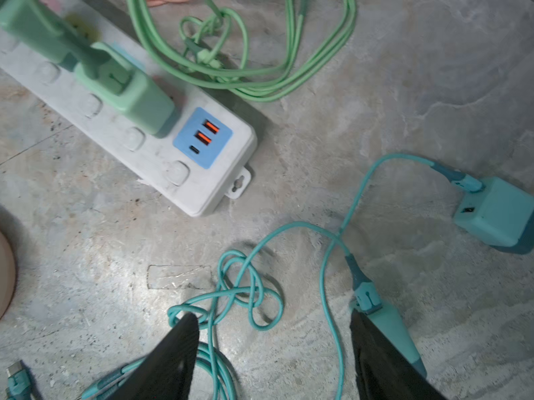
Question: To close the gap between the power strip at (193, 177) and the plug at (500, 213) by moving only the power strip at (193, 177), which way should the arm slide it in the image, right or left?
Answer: right

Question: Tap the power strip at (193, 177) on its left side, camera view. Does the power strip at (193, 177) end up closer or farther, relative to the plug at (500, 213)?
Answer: closer

